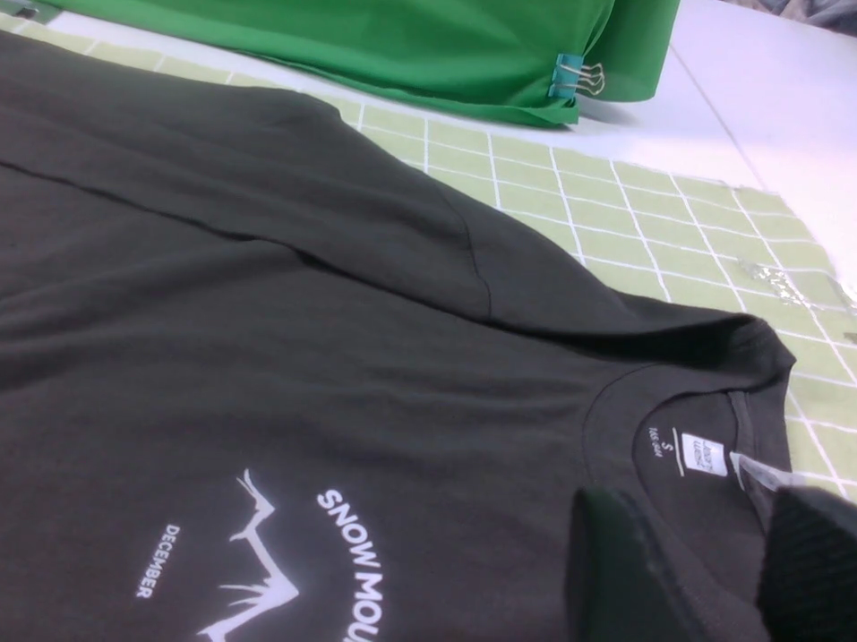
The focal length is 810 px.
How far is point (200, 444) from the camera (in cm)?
30.0
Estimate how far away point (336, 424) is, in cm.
32.5
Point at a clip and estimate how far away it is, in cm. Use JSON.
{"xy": [569, 77], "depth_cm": 64.4}
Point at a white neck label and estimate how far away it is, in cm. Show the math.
Pixel: (703, 452)
Endpoints: (682, 450), (725, 459)
Apparent size = √((725 − 682)² + (459 − 450)²) = 44 px
Physical size ≈ 2.0 cm
Depth = focal length × physical size ÷ apparent size = 810 × 2.0 ÷ 44 = 36.8 cm
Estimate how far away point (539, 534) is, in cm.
30.8
